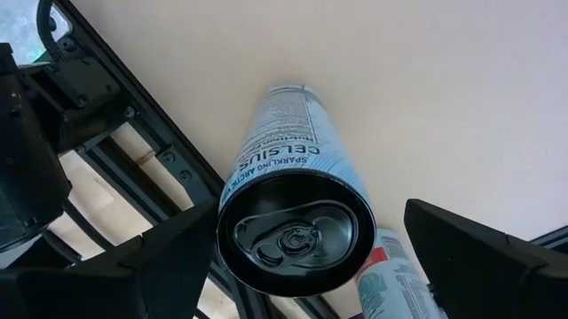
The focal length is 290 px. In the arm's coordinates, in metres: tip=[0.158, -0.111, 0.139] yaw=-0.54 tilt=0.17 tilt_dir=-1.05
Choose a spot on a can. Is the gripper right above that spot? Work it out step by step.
Can: pixel (296, 227)
Where the gripper would land: (313, 212)
Gap right in the image ≈ -0.009 m
Gap up in the image ≈ 0.007 m, ignoring height (the point only appears below the landing spot because of the viewpoint)
Image right, in the arm's axes = (cos(yaw), sin(yaw)) = (cos(-0.54), sin(-0.54)) = (0.858, -0.514)
Image up, in the arm's axes = (-sin(yaw), cos(yaw)) = (0.514, 0.858)
Move = gap right × image right + gap up × image up = -0.009 × (0.858, -0.514) + 0.007 × (0.514, 0.858) = (-0.004, 0.011) m
Goal = tip + move = (0.158, -0.111) + (-0.004, 0.011) = (0.154, -0.100) m
Distance to move = √((-0.004)² + 0.011²) = 0.012 m
Lined up (within 0.02 m)? 0.012 < 0.02, so yes
